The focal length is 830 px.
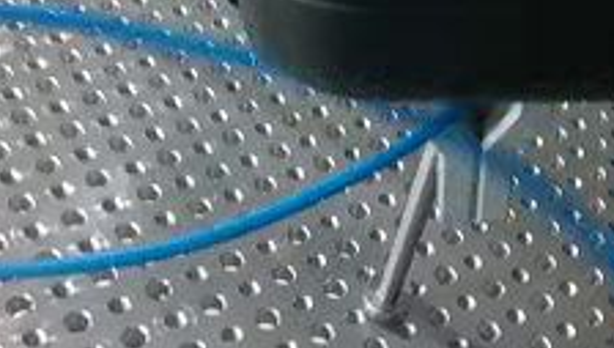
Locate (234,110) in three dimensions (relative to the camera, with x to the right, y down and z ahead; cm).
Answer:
(-3.1, -2.8, 36.8)

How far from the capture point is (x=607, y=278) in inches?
13.01

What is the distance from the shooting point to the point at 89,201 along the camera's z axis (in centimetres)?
32.8

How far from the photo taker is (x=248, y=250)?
32.1 cm

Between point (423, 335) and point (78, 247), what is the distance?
12.9 centimetres

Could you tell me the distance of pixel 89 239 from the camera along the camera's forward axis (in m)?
0.32

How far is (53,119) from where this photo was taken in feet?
1.16

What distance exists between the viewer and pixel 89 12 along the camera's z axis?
1.308ft

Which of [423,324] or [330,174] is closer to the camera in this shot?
[423,324]

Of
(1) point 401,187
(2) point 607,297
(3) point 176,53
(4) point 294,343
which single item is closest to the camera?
(4) point 294,343

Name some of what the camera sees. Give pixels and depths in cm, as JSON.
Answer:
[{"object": "thin post", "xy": [409, 226], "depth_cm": 27.2}]

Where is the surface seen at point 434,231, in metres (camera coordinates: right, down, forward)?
(0.052, 0.024, 0.336)

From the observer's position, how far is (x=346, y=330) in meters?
0.30

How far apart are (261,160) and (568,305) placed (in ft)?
0.45

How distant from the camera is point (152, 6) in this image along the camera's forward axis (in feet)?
1.34

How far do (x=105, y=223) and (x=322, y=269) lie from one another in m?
0.08

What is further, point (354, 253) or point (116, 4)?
point (116, 4)

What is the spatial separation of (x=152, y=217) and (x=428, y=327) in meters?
0.11
